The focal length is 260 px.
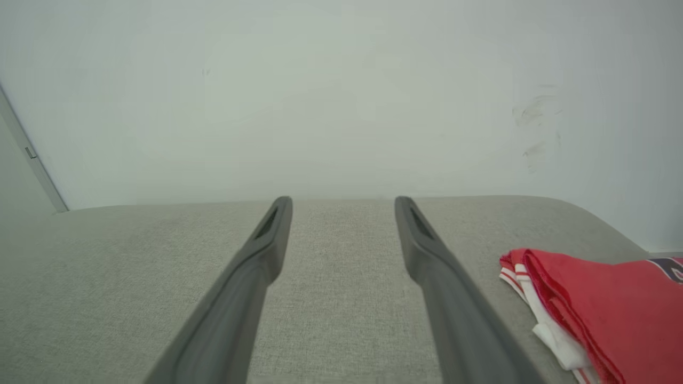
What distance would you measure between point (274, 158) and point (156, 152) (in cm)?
34.2

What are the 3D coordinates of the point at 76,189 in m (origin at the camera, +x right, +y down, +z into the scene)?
(-0.858, 0.004, 0.812)

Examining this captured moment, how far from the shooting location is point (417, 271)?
0.274ft

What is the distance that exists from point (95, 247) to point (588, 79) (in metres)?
0.958

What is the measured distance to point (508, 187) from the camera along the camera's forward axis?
0.627 m

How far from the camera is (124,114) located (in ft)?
2.224

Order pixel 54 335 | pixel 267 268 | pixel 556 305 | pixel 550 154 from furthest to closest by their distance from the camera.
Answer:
pixel 550 154 → pixel 54 335 → pixel 556 305 → pixel 267 268

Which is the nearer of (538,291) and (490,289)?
(538,291)

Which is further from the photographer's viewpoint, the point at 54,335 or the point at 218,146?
the point at 218,146

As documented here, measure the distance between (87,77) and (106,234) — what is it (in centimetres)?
50.4

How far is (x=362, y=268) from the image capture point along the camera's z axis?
297 millimetres

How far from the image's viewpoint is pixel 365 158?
64.4 cm

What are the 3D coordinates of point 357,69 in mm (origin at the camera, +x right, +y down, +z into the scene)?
(38, -259, 566)

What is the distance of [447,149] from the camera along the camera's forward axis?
0.610m

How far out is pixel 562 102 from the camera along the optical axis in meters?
0.541

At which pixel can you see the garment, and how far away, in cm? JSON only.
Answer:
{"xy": [598, 304], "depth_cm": 19.6}

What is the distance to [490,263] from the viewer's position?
29.4 cm

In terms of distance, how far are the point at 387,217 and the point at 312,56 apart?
395 mm
